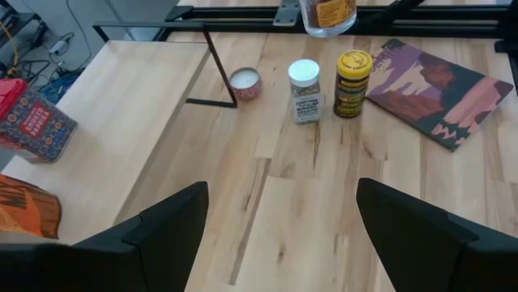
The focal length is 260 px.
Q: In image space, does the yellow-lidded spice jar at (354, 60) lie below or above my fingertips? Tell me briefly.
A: The yellow-lidded spice jar at (354, 60) appears above the fingertips in the picture.
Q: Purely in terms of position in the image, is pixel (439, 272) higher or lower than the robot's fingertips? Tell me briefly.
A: Pixel (439, 272) is lower in the image.
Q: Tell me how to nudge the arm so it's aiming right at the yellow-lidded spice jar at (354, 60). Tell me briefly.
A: Translate 4.8 in right and 1.8 in up.
